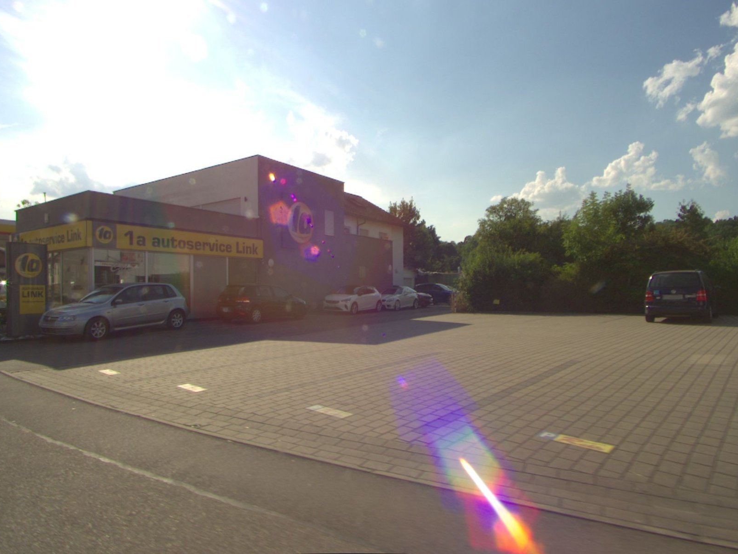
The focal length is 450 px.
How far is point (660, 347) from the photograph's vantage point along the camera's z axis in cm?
945

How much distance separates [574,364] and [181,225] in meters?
14.3

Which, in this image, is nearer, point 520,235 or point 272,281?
point 272,281

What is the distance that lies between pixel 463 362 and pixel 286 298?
37.5 ft

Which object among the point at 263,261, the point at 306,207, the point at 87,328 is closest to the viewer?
the point at 87,328

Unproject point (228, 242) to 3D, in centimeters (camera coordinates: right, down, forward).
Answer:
(-581, -137, 1842)

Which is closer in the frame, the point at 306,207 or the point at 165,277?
the point at 165,277

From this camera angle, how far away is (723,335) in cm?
1138

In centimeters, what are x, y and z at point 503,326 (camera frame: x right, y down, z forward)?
(456, 162, 1561)

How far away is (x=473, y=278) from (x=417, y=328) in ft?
29.0

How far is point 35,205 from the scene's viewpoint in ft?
57.7

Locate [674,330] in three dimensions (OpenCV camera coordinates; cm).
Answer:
(850, 144, 1297)

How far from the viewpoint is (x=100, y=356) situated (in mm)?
9473

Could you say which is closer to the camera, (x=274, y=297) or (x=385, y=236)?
(x=274, y=297)

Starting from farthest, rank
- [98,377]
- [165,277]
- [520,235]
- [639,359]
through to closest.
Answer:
[520,235], [165,277], [639,359], [98,377]

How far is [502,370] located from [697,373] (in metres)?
2.64

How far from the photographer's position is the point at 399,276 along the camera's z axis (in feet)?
123

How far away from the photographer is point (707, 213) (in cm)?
2581

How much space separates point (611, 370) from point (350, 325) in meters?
10.8

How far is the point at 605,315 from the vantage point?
65.3 ft

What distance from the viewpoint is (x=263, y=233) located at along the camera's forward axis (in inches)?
796

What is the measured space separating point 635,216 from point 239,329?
2446cm

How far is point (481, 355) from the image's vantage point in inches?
339
